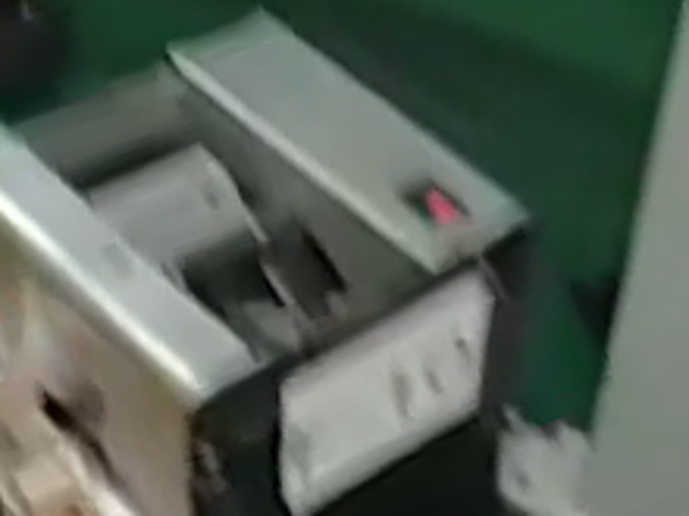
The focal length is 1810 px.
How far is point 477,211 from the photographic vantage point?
1.713 ft

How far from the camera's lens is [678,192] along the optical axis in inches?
20.92

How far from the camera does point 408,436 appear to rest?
53.4cm

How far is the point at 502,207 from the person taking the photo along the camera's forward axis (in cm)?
52.3

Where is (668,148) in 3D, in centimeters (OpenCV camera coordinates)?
(9.4, -3.2, 52.4)

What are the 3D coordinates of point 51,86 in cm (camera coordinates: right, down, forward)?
(-13.2, -7.7, 82.6)

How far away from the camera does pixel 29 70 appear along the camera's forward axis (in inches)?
32.60

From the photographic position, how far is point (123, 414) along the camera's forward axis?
50.1cm

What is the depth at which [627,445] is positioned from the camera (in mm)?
592

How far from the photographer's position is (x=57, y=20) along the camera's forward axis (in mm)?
838

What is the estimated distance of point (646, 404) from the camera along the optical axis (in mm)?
581

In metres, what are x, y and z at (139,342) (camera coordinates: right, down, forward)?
(-0.054, 0.022, 0.480)

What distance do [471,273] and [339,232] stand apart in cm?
4.3
